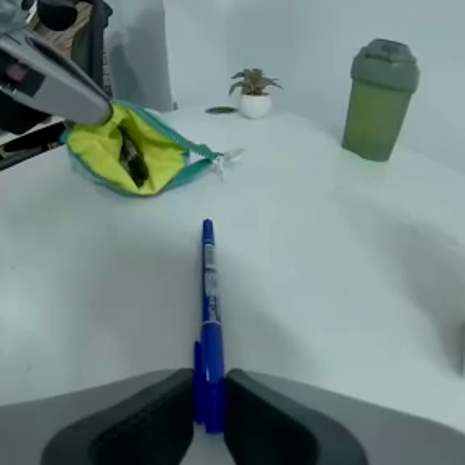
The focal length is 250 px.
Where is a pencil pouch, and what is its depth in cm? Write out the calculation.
Location: (136, 154)
Opposite edges: (117, 191), (159, 118)
Span in pixels = √((159 - 117)² + (191 - 118)²) = 84 px
Actual span ≈ 7.4 cm
Distance from the camera = focal length × actual span / span in pixels = 250 × 7.4 / 84 = 22.0 cm
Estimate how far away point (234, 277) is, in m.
0.16
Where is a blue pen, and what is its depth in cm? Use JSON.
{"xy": [208, 400], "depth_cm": 10.5}
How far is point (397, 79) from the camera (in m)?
0.21
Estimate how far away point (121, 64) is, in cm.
65.2
